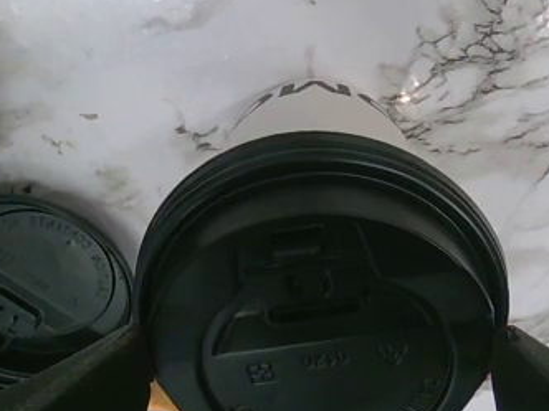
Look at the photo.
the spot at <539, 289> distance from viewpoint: 27.4 centimeters
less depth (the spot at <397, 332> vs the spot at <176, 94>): the spot at <397, 332>
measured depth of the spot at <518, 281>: 27.3 centimeters
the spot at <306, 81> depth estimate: 24.0 centimeters
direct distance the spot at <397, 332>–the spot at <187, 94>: 13.7 centimeters
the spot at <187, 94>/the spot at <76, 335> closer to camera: the spot at <187, 94>
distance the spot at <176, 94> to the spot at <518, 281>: 16.2 centimeters
